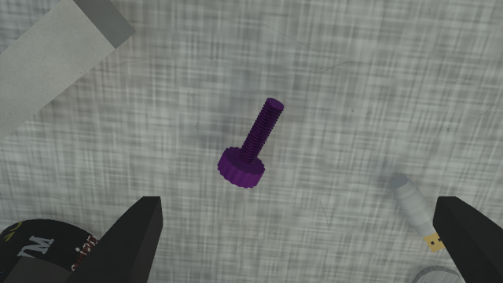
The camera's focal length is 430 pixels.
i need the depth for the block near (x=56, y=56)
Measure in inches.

It's 5.8 in away.

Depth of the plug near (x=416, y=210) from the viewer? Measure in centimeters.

Looks like 19.0 cm.

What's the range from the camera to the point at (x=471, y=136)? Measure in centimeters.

Depth: 18.5 cm.

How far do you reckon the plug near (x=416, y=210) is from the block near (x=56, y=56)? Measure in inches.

Close to 6.2 in.

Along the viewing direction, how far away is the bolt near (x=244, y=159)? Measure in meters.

Estimated at 0.178 m.

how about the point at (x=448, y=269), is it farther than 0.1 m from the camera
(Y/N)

Y

